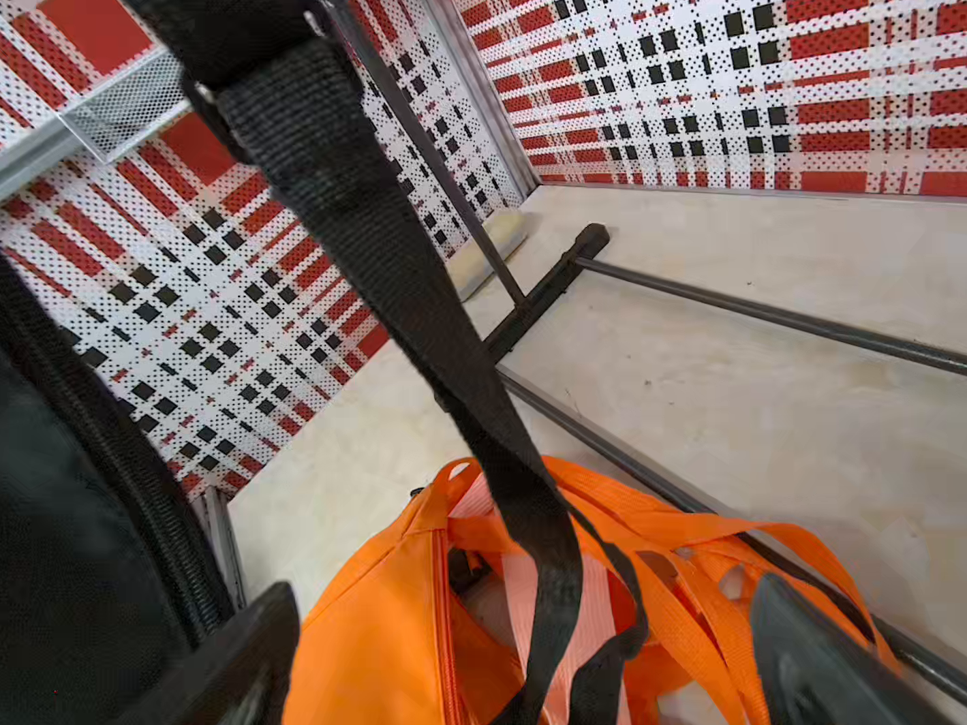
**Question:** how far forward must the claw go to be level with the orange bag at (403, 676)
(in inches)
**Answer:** Approx. 4.1 in.

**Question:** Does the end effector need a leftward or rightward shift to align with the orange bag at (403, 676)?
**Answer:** Left.

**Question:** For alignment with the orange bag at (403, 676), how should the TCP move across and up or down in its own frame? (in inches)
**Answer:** Left by 2.7 in / down by 8.0 in.

